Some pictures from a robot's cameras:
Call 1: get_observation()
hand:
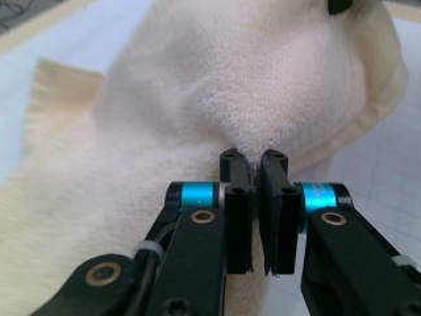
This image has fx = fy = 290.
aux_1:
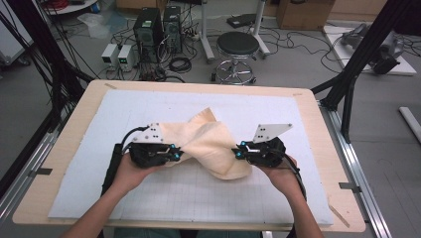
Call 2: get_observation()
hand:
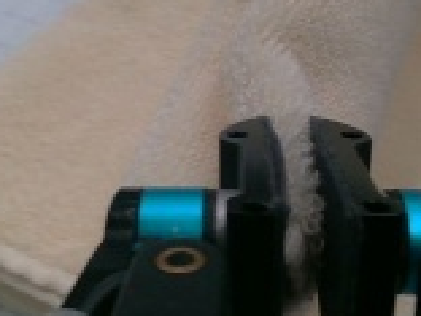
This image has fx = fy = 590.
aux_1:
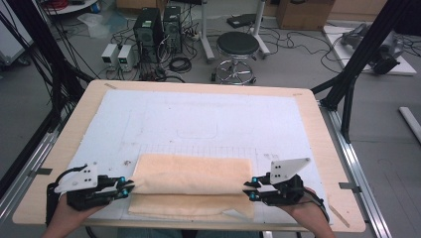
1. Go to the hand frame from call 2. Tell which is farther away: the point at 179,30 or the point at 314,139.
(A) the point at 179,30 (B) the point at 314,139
A
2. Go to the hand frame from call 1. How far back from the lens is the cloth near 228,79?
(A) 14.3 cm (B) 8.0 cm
A
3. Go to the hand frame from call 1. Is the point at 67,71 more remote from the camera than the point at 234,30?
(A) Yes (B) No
A
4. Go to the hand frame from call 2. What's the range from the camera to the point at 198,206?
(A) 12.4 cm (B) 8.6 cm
B
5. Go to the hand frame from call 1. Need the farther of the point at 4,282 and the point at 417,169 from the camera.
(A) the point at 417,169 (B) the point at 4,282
A
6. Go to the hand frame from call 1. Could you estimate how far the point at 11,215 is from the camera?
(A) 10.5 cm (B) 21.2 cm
B
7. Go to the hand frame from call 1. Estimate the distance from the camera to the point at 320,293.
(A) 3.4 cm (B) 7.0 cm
B
